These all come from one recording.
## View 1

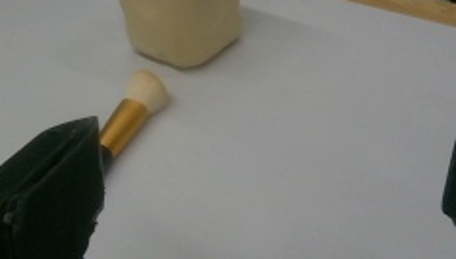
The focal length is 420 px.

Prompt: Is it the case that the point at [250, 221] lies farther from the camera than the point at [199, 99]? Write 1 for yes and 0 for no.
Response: 0

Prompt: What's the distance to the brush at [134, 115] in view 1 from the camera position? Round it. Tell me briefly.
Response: 29 centimeters.

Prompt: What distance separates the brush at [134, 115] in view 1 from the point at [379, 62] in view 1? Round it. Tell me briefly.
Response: Close to 21 centimeters.

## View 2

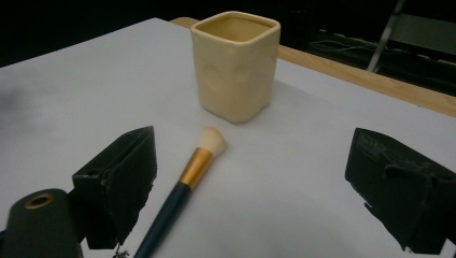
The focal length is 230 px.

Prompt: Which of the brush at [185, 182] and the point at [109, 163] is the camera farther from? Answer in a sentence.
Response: I think the brush at [185, 182].

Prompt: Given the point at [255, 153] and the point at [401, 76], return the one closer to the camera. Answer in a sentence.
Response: The point at [255, 153] is in front.

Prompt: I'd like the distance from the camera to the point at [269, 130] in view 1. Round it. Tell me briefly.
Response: Depth: 29 centimeters.

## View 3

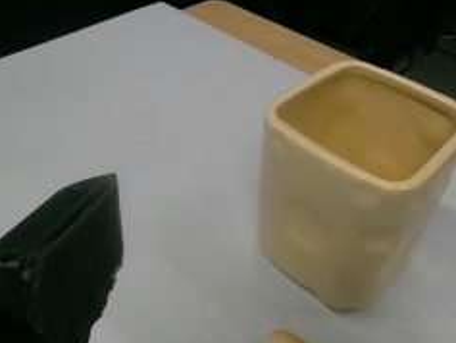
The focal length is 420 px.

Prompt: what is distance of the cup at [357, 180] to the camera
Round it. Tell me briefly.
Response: Approximately 17 centimeters.

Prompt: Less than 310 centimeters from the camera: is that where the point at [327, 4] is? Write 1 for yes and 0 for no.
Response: 1

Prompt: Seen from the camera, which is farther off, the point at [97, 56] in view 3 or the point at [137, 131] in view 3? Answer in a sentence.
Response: The farther one is the point at [97, 56] in view 3.

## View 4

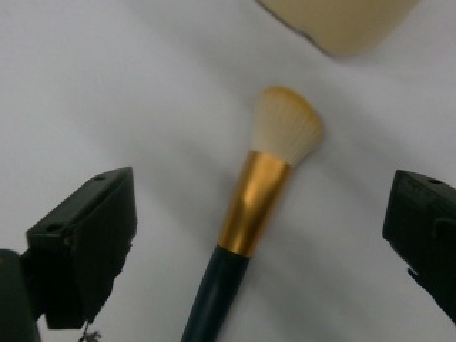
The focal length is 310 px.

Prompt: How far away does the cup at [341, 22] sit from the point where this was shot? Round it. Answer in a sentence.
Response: It's roughly 13 centimeters from the lens.

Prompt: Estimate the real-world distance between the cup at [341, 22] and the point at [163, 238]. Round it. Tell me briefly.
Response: Somewhere around 13 centimeters.

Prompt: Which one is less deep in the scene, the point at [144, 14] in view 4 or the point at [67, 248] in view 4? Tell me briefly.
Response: the point at [67, 248] in view 4

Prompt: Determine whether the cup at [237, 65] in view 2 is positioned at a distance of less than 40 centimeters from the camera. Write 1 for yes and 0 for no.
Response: 1

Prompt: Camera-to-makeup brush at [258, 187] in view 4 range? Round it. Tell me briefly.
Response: Estimated at 14 centimeters.

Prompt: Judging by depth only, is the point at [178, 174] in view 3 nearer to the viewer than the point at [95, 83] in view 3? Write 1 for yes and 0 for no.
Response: 1

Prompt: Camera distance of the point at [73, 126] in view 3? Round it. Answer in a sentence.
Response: That's 37 centimeters.

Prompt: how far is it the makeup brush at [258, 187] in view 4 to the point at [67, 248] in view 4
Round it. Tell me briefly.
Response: Estimated: 9 centimeters.

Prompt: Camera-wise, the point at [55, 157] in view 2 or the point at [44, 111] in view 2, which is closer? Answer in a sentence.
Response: The point at [55, 157] in view 2 is the nearer one.

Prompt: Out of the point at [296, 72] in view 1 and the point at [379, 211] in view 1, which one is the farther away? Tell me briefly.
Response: Looks like the point at [296, 72] in view 1.

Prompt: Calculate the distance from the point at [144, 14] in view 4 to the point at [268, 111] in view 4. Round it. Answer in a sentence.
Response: I'd say 9 centimeters.

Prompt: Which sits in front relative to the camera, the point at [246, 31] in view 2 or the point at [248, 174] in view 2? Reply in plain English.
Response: The point at [248, 174] in view 2, by the look of it.

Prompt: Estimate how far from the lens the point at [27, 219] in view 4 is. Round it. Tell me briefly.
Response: Close to 15 centimeters.

